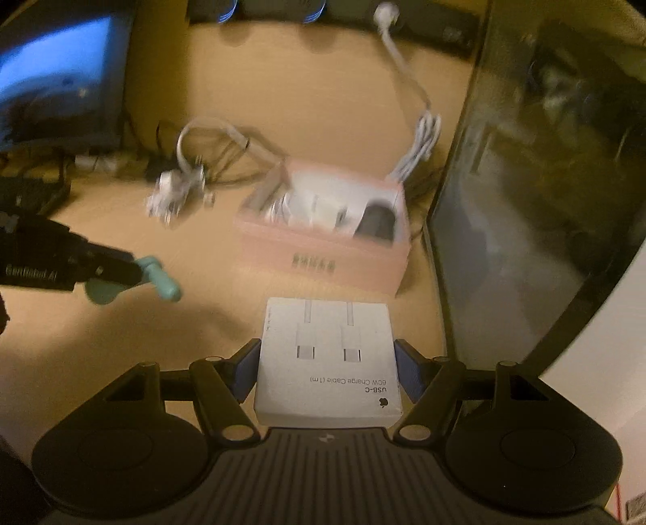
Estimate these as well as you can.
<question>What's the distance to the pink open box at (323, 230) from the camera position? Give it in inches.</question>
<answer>Approximately 12.4 inches.</answer>
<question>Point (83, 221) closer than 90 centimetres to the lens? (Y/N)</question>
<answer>Y.</answer>
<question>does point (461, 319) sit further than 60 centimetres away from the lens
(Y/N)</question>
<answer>N.</answer>
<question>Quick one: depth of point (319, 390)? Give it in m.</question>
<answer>Depth: 0.110 metres.</answer>
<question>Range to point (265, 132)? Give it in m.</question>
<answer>Depth: 0.497 metres.</answer>
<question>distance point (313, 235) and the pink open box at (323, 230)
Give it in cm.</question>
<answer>Just about 1.3 centimetres.</answer>
